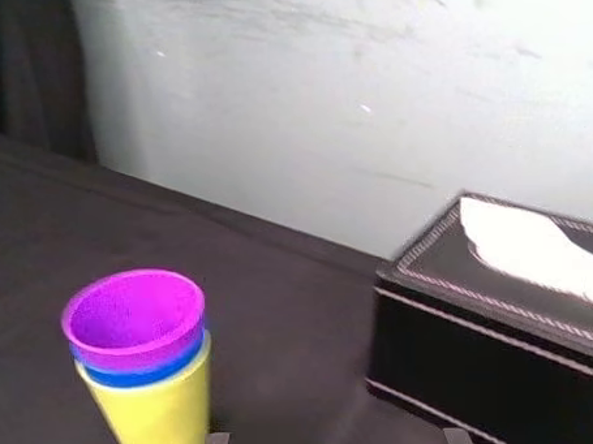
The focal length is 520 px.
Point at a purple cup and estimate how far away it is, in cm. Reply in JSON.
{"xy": [134, 315], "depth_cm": 27.1}
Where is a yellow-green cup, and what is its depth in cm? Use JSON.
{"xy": [160, 421], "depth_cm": 24.9}
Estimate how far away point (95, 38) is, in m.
0.935
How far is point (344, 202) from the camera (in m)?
0.784
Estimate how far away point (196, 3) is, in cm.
76.8
